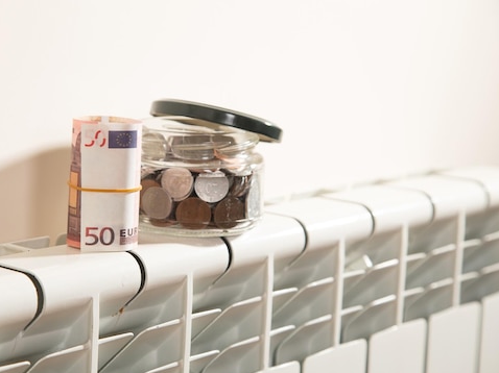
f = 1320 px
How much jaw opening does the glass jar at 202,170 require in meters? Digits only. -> 0.078
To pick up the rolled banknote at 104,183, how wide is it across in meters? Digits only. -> 0.040
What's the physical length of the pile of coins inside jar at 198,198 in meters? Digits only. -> 0.071
